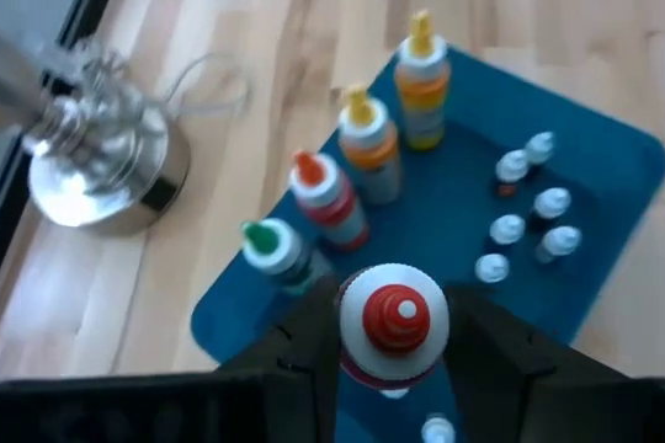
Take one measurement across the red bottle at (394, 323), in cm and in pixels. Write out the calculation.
Physical span ≈ 3.2 cm
Opposite edges: (394, 263), (394, 393)
Span in pixels = 393 − 263 = 130 px
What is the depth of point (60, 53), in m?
0.31
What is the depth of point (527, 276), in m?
0.28
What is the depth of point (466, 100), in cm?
30.2
